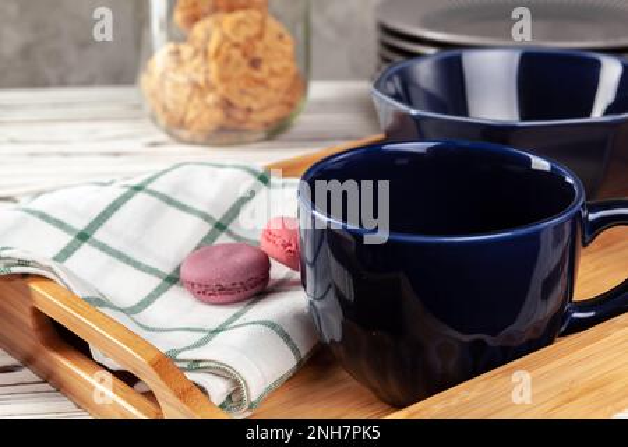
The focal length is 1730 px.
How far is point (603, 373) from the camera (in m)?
0.72
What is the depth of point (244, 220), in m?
0.89
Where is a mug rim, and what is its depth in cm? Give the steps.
Position in the image: (451, 238)
Edges: (300, 187), (582, 196)
Apparent size = sqrt((582 - 300)**2 + (196 - 187)**2) = 282 px
Physical size ~ 11.6 cm
Distance = focal length * physical size / apparent size = 1730 * 11.6 / 282 = 71.2 cm
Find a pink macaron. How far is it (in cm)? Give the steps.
Position in the image: (225, 273)
Edges: (182, 277), (270, 268)
Apparent size = sqrt((270 - 182)**2 + (277 - 268)**2) = 88 px
Physical size ~ 4.2 cm
Distance = focal length * physical size / apparent size = 1730 * 4.2 / 88 = 82.6 cm
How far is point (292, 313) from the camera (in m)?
0.78
